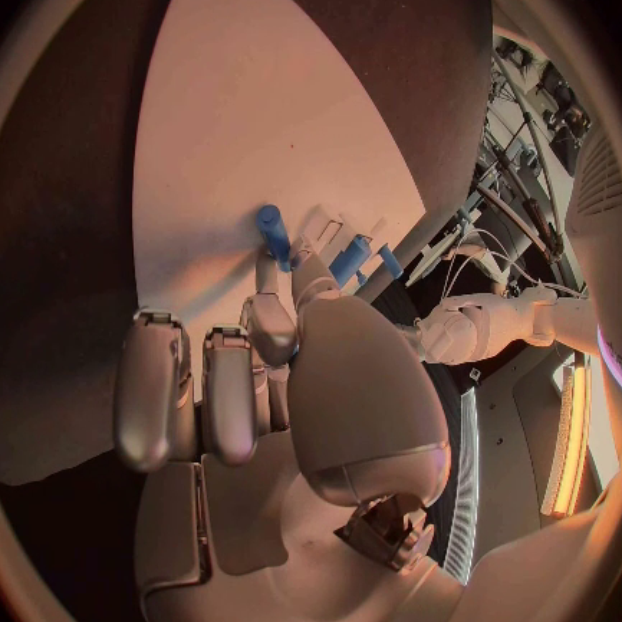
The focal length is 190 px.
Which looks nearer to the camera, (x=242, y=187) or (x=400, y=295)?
(x=242, y=187)

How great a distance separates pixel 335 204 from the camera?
0.133 meters

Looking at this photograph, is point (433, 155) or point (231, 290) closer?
point (231, 290)

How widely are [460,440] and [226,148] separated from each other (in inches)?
115.87

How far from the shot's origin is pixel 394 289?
2255 mm

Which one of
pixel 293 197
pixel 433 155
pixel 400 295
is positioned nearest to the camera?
pixel 293 197

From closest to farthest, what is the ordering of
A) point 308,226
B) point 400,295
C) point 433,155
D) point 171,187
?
point 171,187 < point 308,226 < point 433,155 < point 400,295

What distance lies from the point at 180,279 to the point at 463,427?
3028 millimetres

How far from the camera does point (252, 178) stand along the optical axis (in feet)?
0.263

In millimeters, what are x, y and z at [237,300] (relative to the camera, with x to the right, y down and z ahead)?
(-59, -7, 150)

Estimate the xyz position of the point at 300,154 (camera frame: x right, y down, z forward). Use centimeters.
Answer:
(-0.4, -6.3, 8.6)

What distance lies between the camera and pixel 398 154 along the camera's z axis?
5.12 inches

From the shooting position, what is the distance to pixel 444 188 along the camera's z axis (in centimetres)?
27.7

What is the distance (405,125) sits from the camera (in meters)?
0.110

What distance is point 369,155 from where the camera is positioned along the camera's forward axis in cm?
11.4

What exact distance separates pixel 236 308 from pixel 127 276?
92mm

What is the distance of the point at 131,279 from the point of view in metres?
0.071

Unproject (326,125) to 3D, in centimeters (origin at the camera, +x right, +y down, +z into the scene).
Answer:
(0.9, -7.4, 8.0)

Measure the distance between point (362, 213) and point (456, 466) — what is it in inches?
103.13

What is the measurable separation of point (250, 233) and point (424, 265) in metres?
1.771

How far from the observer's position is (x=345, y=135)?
91mm

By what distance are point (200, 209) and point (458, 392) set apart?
336.5cm

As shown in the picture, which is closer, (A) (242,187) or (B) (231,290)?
(A) (242,187)
